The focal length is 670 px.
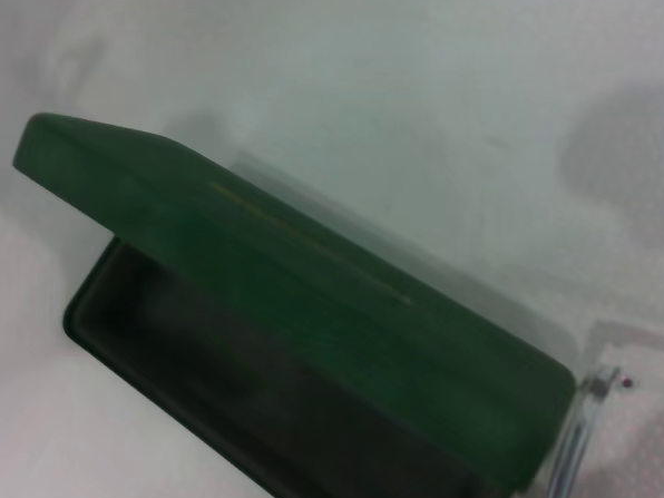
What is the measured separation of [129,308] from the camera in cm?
23.9

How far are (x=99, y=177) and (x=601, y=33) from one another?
0.165 meters

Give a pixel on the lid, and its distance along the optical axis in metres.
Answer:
(318, 302), 0.155 metres

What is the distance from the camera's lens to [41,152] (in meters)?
0.175

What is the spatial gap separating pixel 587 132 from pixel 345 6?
0.099m

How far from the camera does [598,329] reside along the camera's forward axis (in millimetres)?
204

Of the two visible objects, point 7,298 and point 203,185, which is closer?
point 203,185

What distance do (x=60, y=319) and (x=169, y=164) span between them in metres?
0.094

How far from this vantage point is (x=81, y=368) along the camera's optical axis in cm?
24.5

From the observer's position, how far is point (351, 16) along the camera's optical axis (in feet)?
0.817

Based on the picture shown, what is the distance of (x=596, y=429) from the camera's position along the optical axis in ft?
0.649

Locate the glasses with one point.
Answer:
(578, 448)

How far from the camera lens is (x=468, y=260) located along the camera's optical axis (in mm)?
218

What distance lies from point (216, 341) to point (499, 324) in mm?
95

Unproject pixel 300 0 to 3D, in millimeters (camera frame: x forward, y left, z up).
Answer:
(256, 12, 94)

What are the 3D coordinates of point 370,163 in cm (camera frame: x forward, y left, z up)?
(23.5, -1.3, 3.0)

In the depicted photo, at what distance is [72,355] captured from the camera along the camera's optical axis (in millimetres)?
247

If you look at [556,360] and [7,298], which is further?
[7,298]
